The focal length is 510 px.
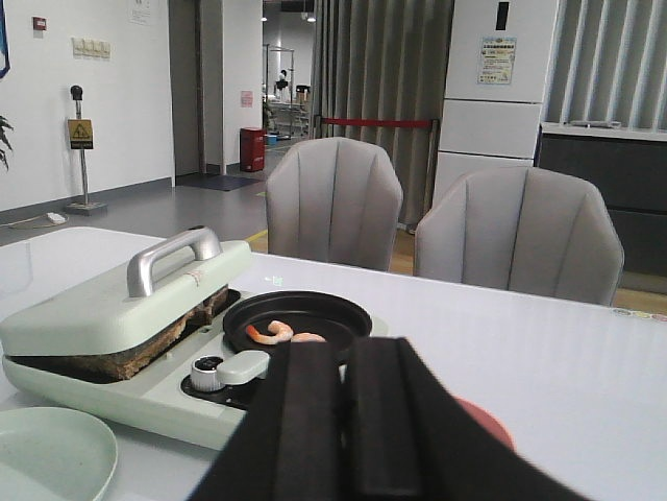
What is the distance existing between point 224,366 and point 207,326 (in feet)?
0.541

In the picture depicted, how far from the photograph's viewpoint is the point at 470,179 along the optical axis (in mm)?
1356

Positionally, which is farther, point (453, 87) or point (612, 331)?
point (453, 87)

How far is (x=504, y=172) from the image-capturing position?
1357mm

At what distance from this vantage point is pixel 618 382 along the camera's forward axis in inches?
24.87

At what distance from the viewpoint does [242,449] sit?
80mm

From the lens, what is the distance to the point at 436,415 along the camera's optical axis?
86 millimetres

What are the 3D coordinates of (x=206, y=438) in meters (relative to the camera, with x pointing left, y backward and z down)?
(0.105, -0.439, 0.170)

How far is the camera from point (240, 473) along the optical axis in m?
0.075

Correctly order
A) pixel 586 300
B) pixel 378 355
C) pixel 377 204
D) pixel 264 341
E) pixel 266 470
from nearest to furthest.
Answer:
1. pixel 266 470
2. pixel 378 355
3. pixel 264 341
4. pixel 586 300
5. pixel 377 204

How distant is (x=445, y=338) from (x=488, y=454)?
2.185 feet

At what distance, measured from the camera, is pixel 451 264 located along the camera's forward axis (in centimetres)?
133.4

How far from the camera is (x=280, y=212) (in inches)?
71.30

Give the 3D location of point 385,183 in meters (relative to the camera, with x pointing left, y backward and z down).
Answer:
(-0.188, -1.769, -0.191)

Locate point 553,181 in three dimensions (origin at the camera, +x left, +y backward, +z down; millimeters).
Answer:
(-562, -1301, -145)

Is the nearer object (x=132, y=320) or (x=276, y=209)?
(x=132, y=320)

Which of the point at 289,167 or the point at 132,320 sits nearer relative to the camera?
the point at 132,320

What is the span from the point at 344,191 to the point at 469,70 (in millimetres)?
1640

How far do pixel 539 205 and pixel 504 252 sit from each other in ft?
0.475

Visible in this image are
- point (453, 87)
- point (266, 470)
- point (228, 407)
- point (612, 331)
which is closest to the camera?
point (266, 470)

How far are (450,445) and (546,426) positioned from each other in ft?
1.738

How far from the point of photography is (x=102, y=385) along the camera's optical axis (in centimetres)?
46.6

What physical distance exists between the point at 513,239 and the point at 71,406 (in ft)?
3.679
